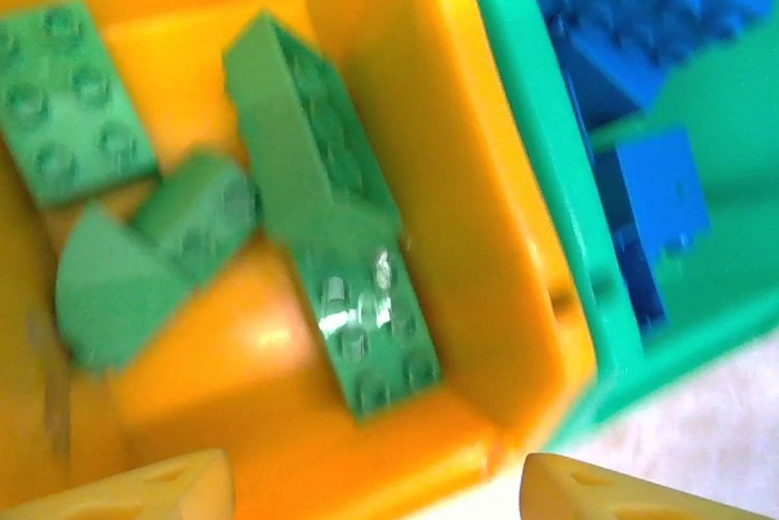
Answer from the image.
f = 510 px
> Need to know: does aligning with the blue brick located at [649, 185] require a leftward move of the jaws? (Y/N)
N
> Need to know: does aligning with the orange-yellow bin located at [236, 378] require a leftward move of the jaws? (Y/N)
Y
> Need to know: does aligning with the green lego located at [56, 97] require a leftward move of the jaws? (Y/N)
Y
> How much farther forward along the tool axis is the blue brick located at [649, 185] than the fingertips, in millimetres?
99 millimetres
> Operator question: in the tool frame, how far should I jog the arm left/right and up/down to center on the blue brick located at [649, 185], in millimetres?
91 millimetres right, 30 millimetres up
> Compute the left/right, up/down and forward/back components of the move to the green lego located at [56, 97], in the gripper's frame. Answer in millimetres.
83 millimetres left, 60 millimetres up, 68 millimetres forward
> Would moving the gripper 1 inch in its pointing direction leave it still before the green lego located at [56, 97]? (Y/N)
Y
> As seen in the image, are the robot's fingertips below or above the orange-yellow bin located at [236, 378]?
below
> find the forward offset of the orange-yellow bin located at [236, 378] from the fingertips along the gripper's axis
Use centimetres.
6.2 centimetres
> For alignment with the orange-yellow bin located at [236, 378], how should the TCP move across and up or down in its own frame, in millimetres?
44 millimetres left, 23 millimetres down
